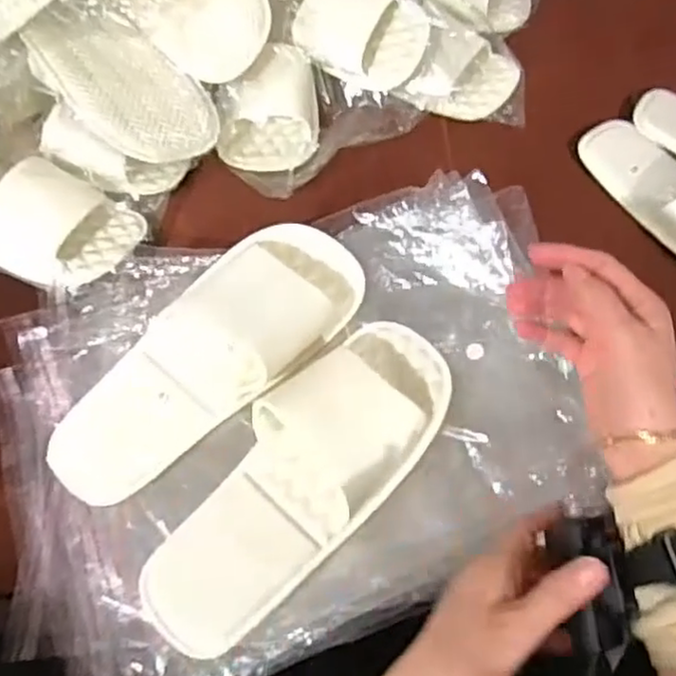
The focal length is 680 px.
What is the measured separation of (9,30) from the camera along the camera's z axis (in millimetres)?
592

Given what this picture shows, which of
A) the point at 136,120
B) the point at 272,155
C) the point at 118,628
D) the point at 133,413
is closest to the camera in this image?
the point at 118,628

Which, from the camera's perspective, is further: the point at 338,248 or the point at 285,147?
the point at 285,147

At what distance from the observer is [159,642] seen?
0.49 meters

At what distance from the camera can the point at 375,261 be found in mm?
589

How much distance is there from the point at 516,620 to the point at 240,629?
0.692 feet

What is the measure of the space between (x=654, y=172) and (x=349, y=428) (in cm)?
41.1

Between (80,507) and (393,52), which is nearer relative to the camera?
(80,507)

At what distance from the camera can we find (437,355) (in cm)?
54.7

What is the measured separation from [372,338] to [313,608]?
8.17 inches

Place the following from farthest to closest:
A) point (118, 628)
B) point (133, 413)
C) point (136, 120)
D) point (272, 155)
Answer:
point (272, 155)
point (136, 120)
point (133, 413)
point (118, 628)

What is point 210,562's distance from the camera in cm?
49.8

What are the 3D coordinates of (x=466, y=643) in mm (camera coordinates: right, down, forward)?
(66, 151, 340)

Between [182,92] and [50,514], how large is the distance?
0.38 meters

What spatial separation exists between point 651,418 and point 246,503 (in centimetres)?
29.6

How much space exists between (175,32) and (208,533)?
1.476 ft

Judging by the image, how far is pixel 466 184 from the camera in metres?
0.58

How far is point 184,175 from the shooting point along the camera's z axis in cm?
67.2

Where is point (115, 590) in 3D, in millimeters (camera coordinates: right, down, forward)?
(-149, 171, 499)

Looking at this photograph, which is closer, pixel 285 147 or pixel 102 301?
pixel 102 301

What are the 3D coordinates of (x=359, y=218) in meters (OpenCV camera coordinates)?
(0.022, -0.107, 0.596)

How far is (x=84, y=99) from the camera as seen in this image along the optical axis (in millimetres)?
606

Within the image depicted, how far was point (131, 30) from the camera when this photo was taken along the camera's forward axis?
2.095ft
